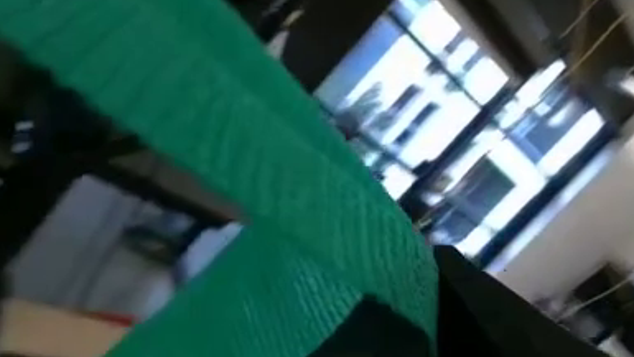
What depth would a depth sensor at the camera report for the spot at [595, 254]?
About 4.29 metres
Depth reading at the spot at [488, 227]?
About 4.45 metres
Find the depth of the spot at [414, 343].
About 0.06 metres
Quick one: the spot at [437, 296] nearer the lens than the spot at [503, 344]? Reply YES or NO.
NO
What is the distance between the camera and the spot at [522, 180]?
About 4.35 metres
